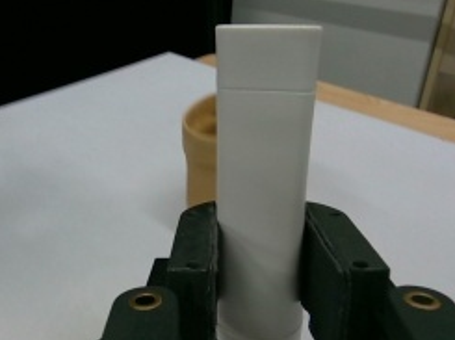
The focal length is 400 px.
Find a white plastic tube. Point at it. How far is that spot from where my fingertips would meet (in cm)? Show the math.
Where the fingertips would meet: at (257, 240), depth: about 11.2 cm
White plastic tube: at (268, 54), depth: about 7.4 cm
Forward = object depth - fingertip depth = 7.4 - 11.2 = -3.8 cm
Right of the fingertips: about -0.1 cm
Down from the fingertips: about -3.7 cm
Straight-line distance = sqrt(forward^2 + right^2 + down^2) = sqrt((-3.8)^2 + (-0.1)^2 + (-3.7)^2) = 5.3 cm
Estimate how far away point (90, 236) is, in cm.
28.3
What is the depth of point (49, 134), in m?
0.409
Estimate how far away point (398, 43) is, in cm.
133.6
